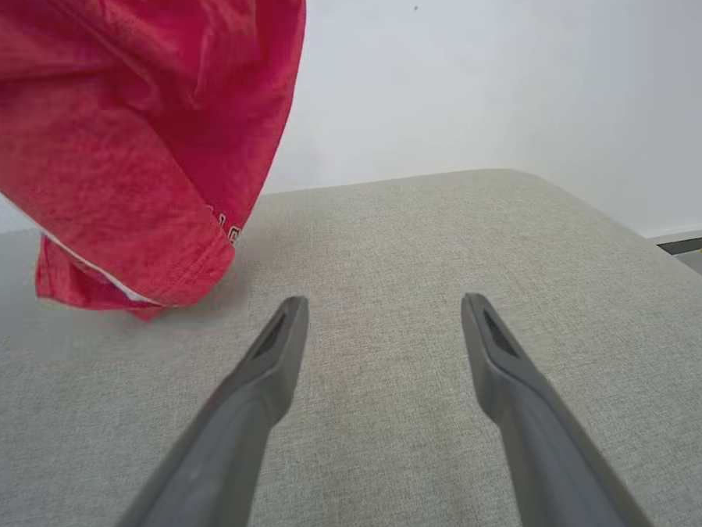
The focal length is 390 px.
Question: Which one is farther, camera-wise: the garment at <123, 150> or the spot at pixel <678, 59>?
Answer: spot at pixel <678, 59>

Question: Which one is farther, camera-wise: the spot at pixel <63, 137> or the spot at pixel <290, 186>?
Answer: spot at pixel <290, 186>

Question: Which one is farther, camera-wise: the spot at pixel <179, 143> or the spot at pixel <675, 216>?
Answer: spot at pixel <675, 216>

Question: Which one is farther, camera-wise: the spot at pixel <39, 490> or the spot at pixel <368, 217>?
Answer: spot at pixel <368, 217>

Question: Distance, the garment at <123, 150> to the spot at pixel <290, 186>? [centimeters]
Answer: 51

